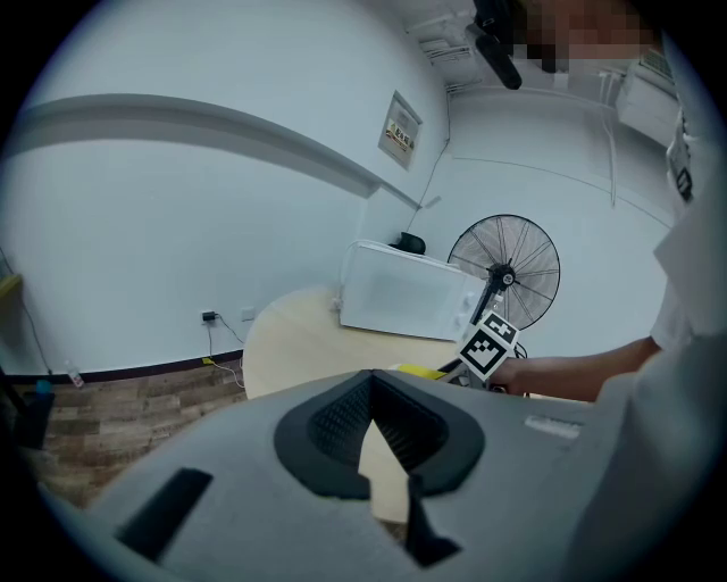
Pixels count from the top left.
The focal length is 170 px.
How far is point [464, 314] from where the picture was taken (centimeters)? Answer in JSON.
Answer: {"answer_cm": 54.4}
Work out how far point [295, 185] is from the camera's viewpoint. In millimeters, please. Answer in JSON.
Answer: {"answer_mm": 914}
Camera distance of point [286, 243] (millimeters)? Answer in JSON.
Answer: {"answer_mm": 1029}
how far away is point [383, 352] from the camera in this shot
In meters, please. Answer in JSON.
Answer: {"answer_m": 0.453}
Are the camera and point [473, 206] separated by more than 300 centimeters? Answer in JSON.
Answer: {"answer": false}
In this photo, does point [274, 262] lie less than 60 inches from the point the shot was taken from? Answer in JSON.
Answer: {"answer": true}
